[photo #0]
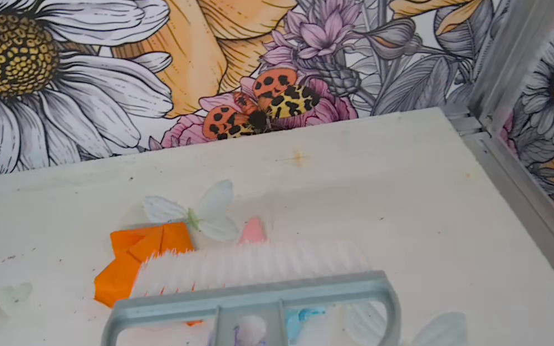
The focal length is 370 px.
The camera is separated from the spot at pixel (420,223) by 15.6 inches.
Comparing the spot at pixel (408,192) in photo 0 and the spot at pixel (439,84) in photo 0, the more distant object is the spot at pixel (439,84) in photo 0.
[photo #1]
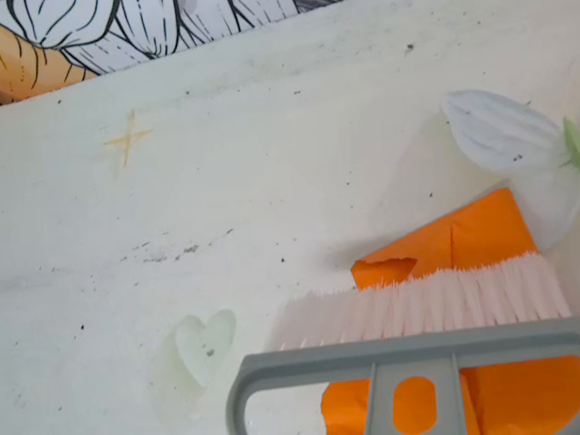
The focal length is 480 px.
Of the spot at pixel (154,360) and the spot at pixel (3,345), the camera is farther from the spot at pixel (3,345).
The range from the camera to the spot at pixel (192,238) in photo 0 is 15.1 inches.
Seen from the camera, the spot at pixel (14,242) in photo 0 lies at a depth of 14.9 inches.
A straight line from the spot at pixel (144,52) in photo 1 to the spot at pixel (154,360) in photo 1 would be 7.9 inches long.
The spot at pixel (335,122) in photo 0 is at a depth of 19.8 inches.
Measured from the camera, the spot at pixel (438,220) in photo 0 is 15.7 inches away.
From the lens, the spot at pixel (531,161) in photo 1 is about 7.3 inches away.
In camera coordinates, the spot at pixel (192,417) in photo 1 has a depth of 9.0 inches.
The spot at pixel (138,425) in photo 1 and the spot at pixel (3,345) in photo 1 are 4.3 inches apart.
